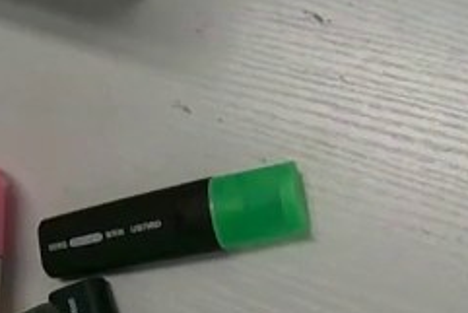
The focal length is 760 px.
Q1. gripper aperture needed for the green marker located at (173, 220)?
A1. Approx. 26 mm.

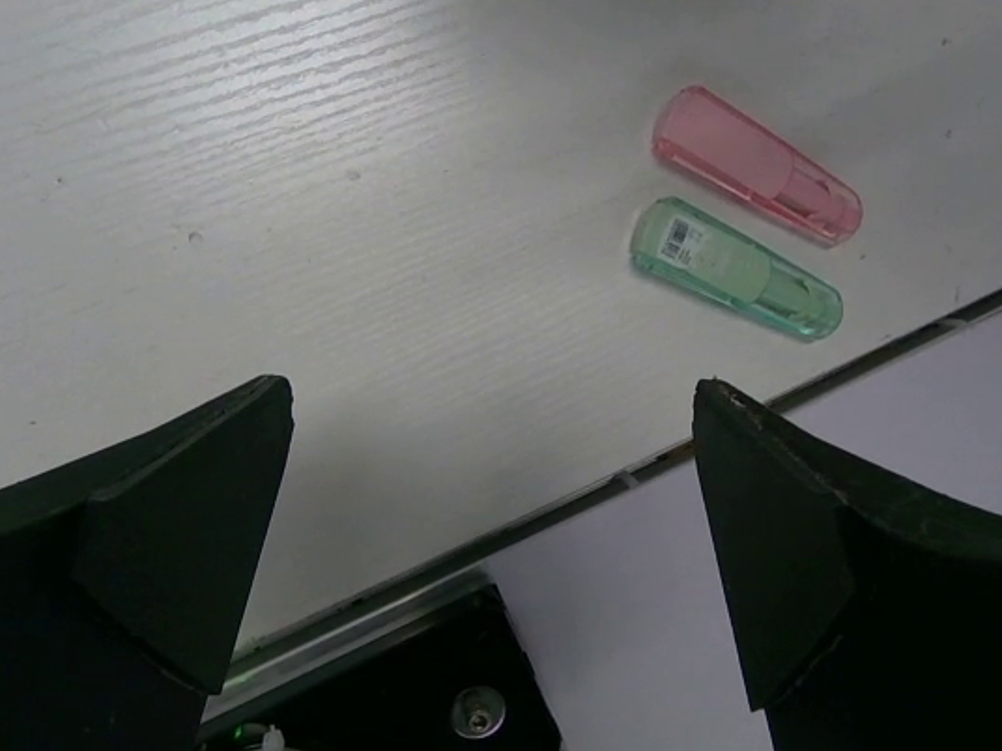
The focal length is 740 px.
Q2. gripper aperture needed for the pink capsule located at (758, 167)?
A2. Approx. 26 mm.

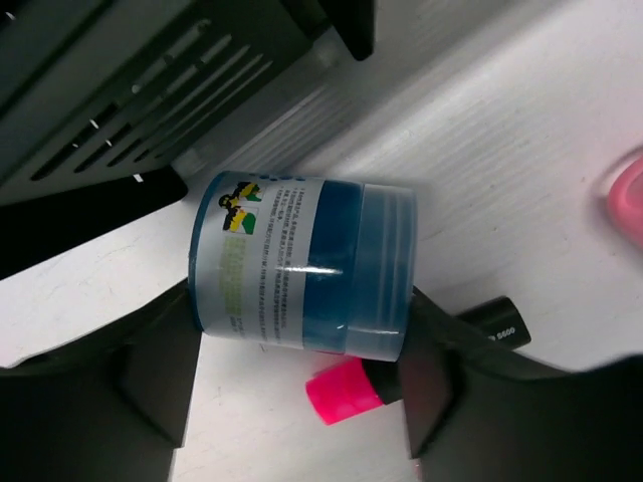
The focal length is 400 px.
Q3. gripper aperture needed for the blue round roll located at (306, 264)?
A3. Approx. 70 mm.

